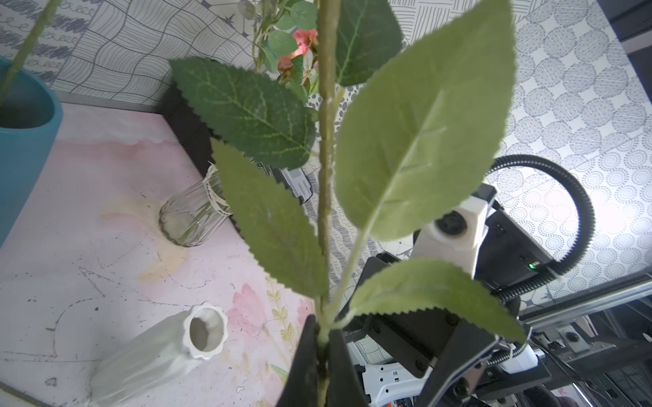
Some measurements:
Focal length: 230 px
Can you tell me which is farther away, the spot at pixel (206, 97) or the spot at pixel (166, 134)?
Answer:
The spot at pixel (166, 134).
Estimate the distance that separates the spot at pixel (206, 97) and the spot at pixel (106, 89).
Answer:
59.9 cm.
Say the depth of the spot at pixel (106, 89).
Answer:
45.5 cm.
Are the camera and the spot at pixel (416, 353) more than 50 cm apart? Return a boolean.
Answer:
False
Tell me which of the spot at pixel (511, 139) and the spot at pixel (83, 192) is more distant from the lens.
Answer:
The spot at pixel (511, 139).
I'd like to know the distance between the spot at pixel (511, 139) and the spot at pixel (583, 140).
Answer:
14.9 cm.
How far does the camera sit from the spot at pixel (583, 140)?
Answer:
56.0 cm.
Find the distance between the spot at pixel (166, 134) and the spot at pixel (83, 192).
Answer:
24.5 cm.
